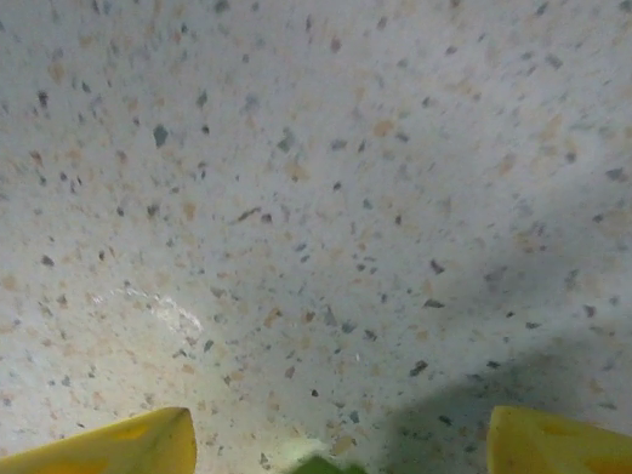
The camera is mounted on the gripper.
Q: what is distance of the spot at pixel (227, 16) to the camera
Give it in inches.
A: 3.8
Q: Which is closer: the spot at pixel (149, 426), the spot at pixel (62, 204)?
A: spot at pixel (149, 426)
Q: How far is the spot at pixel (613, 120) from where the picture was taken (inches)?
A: 3.4
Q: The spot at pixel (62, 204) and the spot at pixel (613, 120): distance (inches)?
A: 4.5
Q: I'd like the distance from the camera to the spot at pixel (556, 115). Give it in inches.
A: 3.5
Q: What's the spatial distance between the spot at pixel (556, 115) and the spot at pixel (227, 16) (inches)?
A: 2.6
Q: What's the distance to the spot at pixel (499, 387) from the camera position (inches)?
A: 3.8
